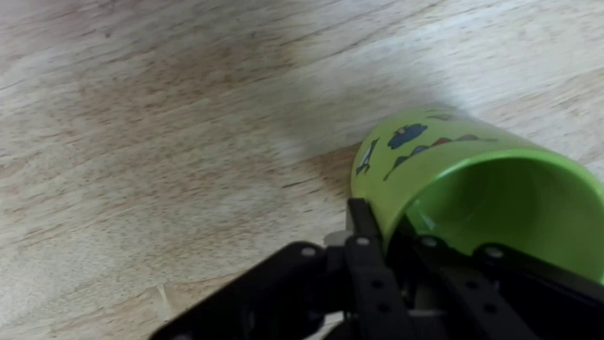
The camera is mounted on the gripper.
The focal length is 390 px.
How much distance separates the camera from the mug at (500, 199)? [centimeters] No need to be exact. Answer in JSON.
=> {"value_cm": 21}
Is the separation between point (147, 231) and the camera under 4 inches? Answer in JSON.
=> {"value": false}
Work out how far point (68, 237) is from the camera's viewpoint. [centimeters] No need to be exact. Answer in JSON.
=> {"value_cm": 25}
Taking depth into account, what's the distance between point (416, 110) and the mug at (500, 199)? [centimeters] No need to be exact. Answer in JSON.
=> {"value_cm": 6}
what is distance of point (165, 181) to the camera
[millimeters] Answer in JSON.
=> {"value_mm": 236}
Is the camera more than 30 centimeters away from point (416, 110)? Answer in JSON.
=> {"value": false}
